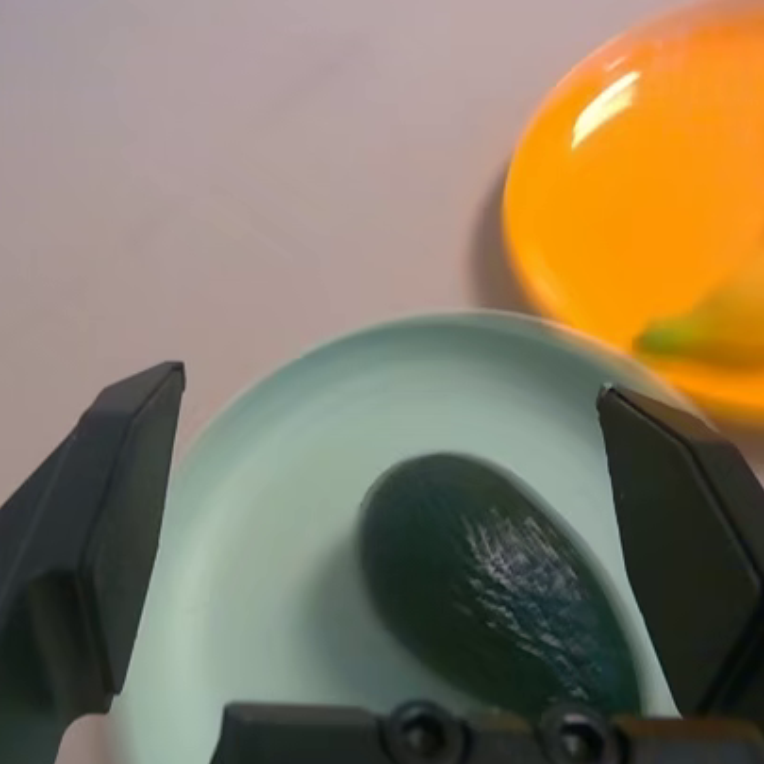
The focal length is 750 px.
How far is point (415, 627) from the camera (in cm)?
20.8
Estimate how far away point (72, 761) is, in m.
0.267
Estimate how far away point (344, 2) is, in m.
0.421
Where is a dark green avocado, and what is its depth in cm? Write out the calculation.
Location: (474, 576)
Edge pixels: (435, 669), (568, 535)
Size in pixels = sqrt((568 - 435)**2 + (669 - 535)**2) = 189 px
Real size ~ 5.2 cm
Depth = focal length * real size / size in pixels = 750 * 5.2 / 189 = 20.6 cm
